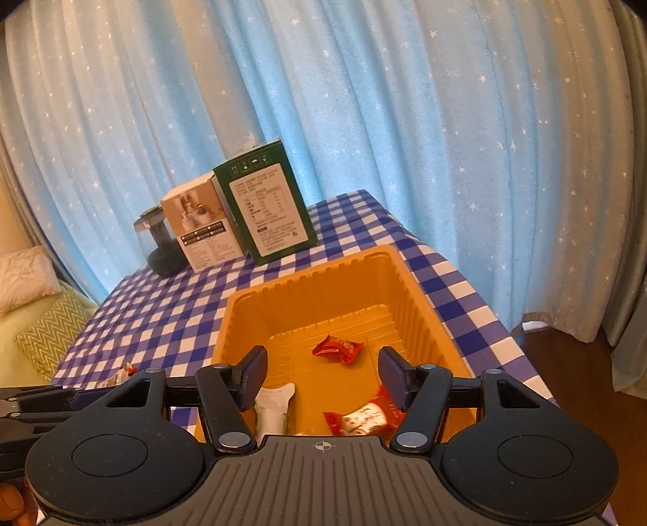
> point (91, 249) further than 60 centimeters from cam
yes
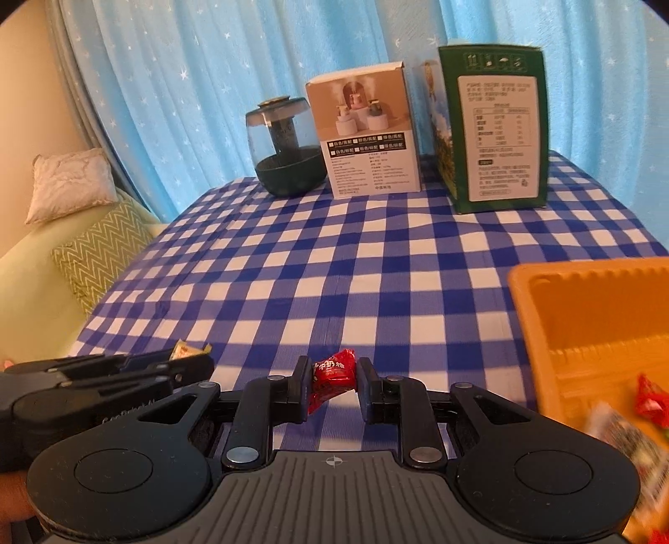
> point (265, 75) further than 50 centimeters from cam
yes
